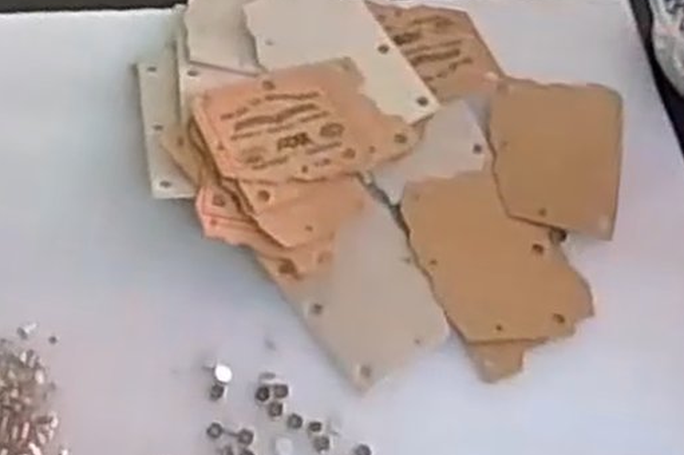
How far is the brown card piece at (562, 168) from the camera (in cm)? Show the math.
Endpoints: (556, 83), (557, 231)
Real size ≈ 6.2 cm
Apparent size = √((557 - 556)² + (231 - 83)²) = 148 px
Focal length ≈ 1070 px
Distance = focal length × real size / apparent size = 1070 × 6.2 / 148 = 44.8 cm
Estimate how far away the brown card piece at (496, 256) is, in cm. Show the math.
Endpoints: (434, 179), (545, 343)
Real size ≈ 7.8 cm
Apparent size = √((545 - 434)² + (343 - 179)²) = 198 px
Distance = focal length × real size / apparent size = 1070 × 7.8 / 198 = 42.2 cm
